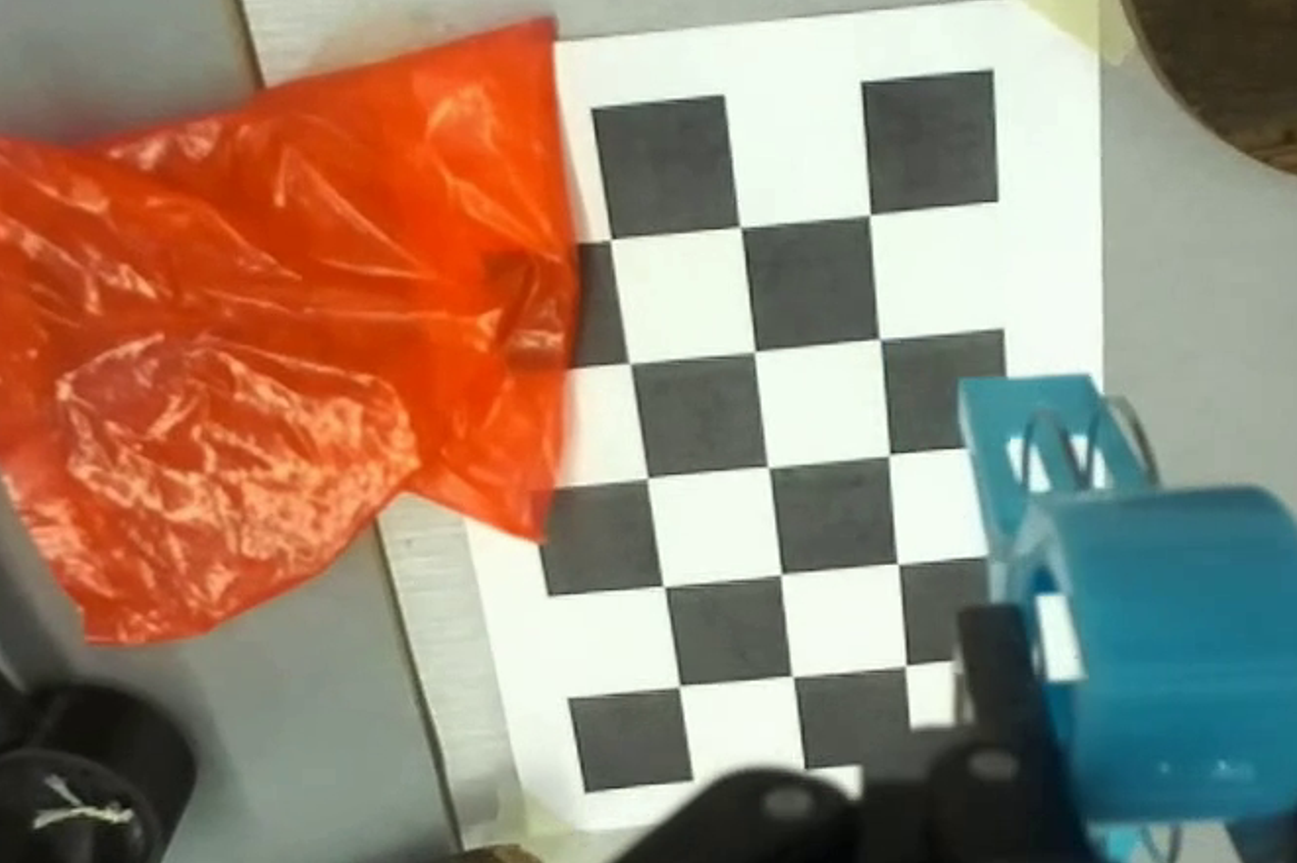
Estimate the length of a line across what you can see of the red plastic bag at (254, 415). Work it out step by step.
Real span ≈ 14.5 cm
Edge pixels: (196, 118), (288, 586)
Span in the image = √((288 - 196)² + (586 - 118)²) = 477 px
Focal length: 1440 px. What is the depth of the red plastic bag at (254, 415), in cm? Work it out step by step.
Distance = focal length × real span / span in the image = 1440 × 14.5 / 477 = 43.8 cm
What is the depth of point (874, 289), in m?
0.452
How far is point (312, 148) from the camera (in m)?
0.406
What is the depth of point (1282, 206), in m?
0.448
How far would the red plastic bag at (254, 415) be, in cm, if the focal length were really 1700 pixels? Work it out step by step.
Distance = focal length × real span / span in the image = 1700 × 14.5 / 477 = 51.7 cm
